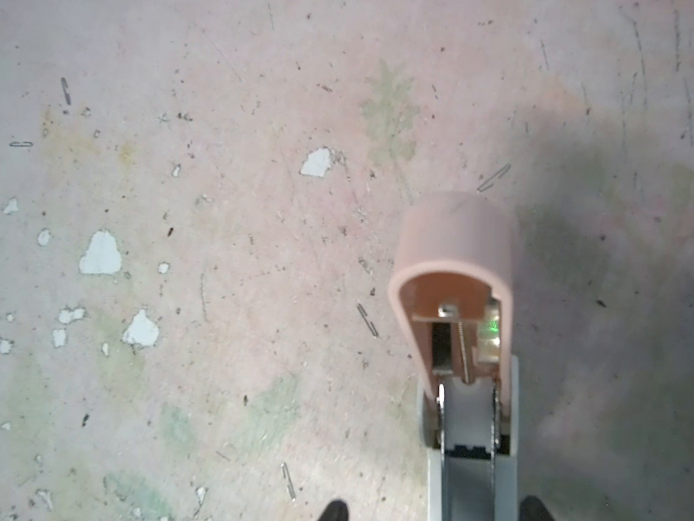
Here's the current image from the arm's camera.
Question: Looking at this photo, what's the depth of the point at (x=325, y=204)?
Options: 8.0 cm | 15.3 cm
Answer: 15.3 cm

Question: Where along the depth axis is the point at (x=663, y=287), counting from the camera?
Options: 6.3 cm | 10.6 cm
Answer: 10.6 cm

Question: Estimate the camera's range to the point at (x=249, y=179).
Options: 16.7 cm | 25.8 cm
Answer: 16.7 cm

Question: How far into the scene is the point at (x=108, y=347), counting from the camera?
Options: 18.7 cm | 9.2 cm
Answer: 18.7 cm

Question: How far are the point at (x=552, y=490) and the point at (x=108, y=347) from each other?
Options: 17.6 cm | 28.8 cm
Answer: 17.6 cm

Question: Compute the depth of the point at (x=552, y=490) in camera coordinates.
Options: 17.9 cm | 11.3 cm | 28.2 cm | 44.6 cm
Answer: 11.3 cm

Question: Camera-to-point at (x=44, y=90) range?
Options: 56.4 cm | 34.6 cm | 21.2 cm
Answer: 21.2 cm

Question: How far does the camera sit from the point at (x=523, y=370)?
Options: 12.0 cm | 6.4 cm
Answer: 12.0 cm

